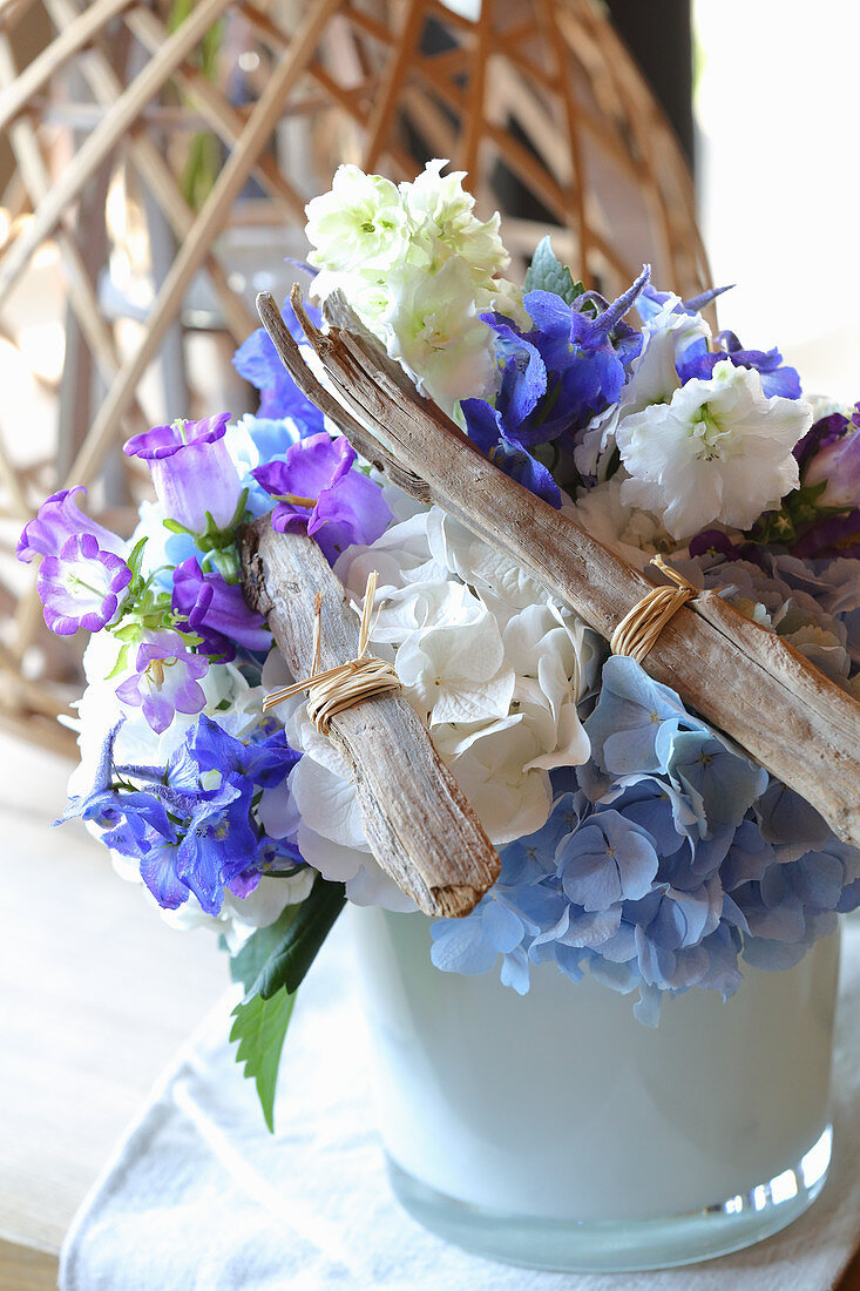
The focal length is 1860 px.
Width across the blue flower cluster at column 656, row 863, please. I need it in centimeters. 11.7 centimeters.
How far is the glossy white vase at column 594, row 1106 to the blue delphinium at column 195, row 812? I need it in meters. 0.168 meters.
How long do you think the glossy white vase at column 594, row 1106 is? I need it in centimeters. 14.8 centimeters.
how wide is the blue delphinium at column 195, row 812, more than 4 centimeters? Yes.
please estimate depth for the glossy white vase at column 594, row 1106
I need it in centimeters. 59.3 centimeters.
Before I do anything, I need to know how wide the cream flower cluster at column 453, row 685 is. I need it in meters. 0.105 meters.
